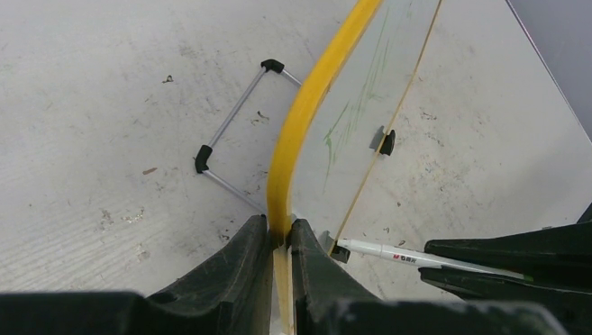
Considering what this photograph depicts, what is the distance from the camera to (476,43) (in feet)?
2.08

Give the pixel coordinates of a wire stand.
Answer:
[241, 102]

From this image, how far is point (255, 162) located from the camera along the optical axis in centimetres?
38.5

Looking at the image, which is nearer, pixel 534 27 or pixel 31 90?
pixel 31 90

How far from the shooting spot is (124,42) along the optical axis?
14.17 inches

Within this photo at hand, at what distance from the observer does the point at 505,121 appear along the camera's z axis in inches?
23.92

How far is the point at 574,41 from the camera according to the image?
2.405 feet

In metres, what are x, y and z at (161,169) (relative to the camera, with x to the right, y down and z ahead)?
(-0.117, 0.002, 0.339)

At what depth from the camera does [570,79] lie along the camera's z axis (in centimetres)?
76.2

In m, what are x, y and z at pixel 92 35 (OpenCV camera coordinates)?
(-0.182, -0.117, 0.348)

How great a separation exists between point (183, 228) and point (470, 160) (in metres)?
0.40

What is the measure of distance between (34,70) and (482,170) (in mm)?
531

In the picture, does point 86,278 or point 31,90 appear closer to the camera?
point 86,278

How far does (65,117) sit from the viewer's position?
12.46 inches

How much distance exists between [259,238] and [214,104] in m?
0.28

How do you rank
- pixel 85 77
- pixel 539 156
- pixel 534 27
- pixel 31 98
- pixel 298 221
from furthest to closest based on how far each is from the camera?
pixel 534 27 > pixel 539 156 > pixel 85 77 > pixel 31 98 > pixel 298 221

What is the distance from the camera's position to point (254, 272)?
10.3 cm

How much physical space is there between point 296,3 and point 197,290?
1.500 ft
